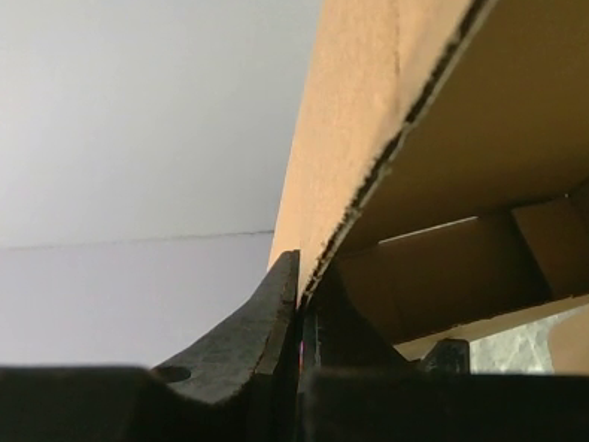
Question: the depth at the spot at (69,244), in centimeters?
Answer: 94.0 cm

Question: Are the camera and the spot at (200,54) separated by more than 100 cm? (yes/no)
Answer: No

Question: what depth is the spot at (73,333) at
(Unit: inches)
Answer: 33.8 in

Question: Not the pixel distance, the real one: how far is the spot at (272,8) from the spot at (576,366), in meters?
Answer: 0.448 m

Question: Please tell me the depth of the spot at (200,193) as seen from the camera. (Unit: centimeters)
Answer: 88.5 cm

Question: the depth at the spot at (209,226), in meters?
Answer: 0.973 m

